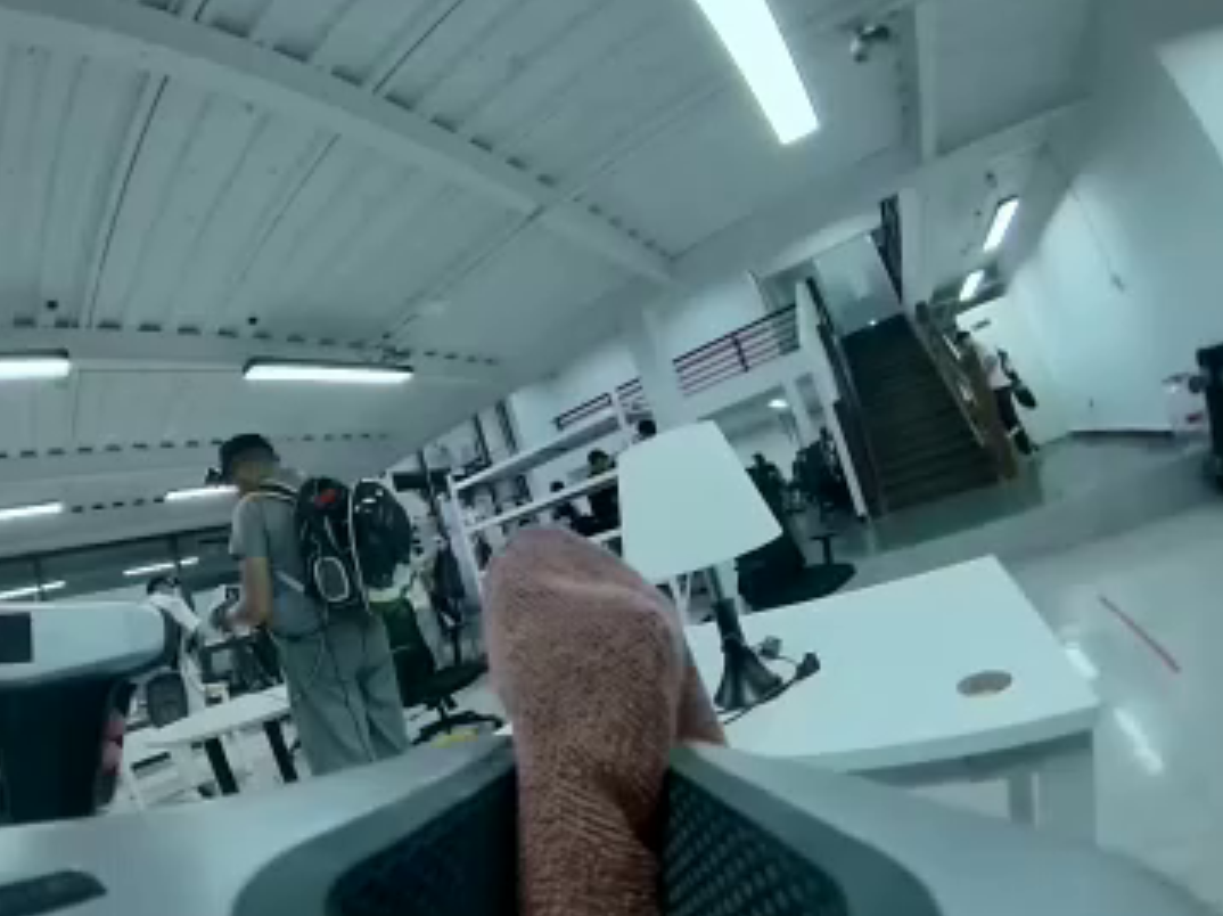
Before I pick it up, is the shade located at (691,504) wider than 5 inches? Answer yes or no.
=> Yes.
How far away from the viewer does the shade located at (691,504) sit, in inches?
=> Approx. 24.7 inches.
